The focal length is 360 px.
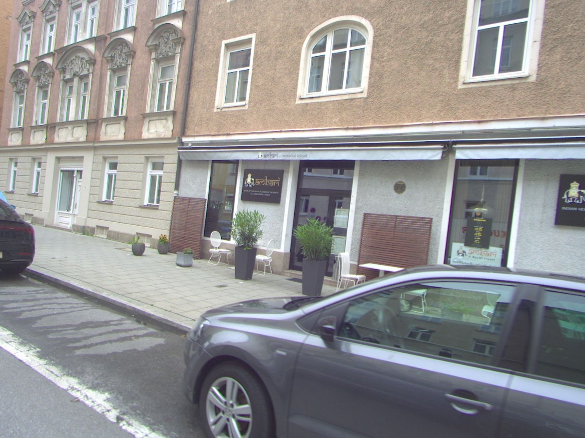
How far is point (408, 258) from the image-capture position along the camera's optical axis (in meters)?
8.04

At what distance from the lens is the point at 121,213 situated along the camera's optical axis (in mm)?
13673

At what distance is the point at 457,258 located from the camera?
787cm

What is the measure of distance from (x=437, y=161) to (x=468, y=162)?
0.88 m

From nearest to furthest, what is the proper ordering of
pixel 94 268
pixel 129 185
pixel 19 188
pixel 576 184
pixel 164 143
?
1. pixel 576 184
2. pixel 94 268
3. pixel 164 143
4. pixel 129 185
5. pixel 19 188

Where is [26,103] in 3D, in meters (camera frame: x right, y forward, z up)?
(-14.07, 18.37, 5.90)

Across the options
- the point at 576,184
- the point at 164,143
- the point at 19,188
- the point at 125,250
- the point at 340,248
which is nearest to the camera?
the point at 576,184

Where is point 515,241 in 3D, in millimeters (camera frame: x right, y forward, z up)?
(4363, 7350, -431)

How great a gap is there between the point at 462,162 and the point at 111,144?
40.9ft

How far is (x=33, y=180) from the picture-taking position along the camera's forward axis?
1774 centimetres

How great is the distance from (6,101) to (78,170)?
28.7ft

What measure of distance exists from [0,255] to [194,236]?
5663mm

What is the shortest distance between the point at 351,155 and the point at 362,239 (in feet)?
6.49

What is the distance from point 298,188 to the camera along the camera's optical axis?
10.3m

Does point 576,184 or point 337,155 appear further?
point 337,155

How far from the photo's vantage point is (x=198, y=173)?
11795 mm

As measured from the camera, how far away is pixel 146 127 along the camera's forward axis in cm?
1318

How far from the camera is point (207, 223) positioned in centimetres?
1140

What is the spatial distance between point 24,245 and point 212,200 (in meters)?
5.93

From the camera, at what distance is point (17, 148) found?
18251mm

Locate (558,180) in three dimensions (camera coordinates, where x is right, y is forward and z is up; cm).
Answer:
(496, 710, 68)

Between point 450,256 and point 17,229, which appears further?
point 450,256

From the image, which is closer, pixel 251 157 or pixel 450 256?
pixel 450 256
